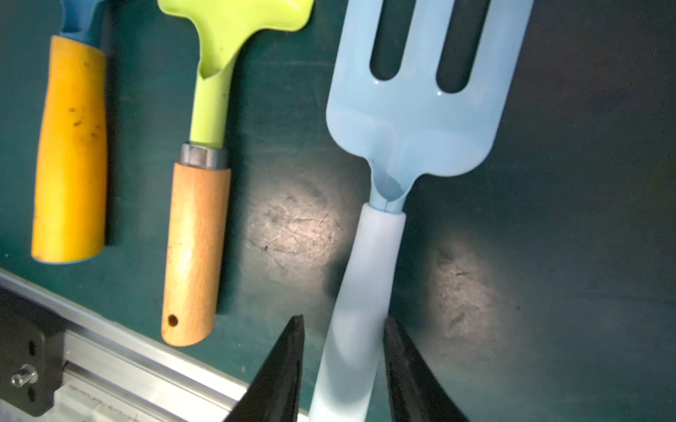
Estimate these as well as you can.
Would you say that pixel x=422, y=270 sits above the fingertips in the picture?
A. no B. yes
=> B
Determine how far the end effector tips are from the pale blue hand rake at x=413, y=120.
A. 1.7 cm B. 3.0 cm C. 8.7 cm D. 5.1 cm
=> C
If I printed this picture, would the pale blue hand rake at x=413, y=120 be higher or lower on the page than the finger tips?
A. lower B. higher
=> B
